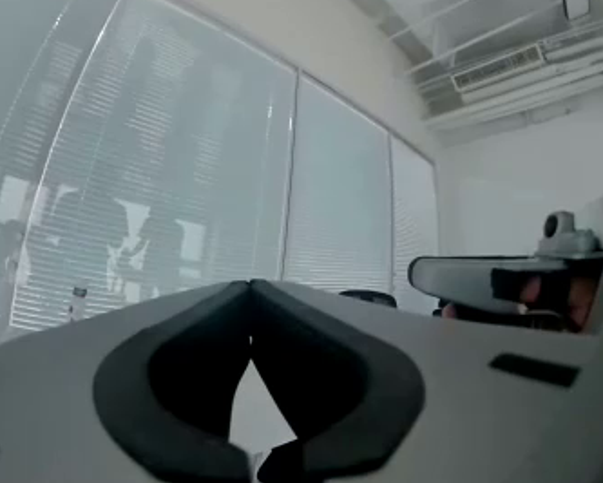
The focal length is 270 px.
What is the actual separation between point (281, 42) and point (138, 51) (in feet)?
3.126

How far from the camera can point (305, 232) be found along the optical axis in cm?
155.3

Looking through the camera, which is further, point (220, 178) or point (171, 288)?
point (220, 178)

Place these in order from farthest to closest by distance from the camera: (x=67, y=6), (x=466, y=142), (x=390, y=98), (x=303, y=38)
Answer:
(x=466, y=142) > (x=390, y=98) > (x=303, y=38) > (x=67, y=6)

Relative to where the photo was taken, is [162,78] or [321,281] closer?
[162,78]

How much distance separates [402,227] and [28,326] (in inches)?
99.65

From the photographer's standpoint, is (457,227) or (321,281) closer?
(321,281)

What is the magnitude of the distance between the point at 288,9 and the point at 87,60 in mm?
1441

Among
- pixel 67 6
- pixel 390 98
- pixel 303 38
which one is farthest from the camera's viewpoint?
pixel 390 98

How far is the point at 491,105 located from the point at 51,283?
12.160ft

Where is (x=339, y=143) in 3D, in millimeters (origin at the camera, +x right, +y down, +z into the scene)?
(276, -655, 1796)

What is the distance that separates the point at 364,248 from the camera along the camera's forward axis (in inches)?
78.05

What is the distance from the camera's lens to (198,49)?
3.385 ft

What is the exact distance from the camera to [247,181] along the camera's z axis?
4.177ft

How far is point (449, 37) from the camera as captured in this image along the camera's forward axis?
7.622 feet

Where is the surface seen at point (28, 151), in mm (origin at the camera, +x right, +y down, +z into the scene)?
(-918, -242, 611)

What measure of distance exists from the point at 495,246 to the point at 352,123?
7.053 feet

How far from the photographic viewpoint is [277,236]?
4.651 ft

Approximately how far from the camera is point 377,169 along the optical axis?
7.021ft

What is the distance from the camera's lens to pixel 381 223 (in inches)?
84.70

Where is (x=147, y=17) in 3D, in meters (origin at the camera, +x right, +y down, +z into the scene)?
(-0.690, -0.997, 0.829)

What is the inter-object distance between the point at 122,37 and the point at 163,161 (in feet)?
1.970

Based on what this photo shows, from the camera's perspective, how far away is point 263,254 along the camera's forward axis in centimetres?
135.8
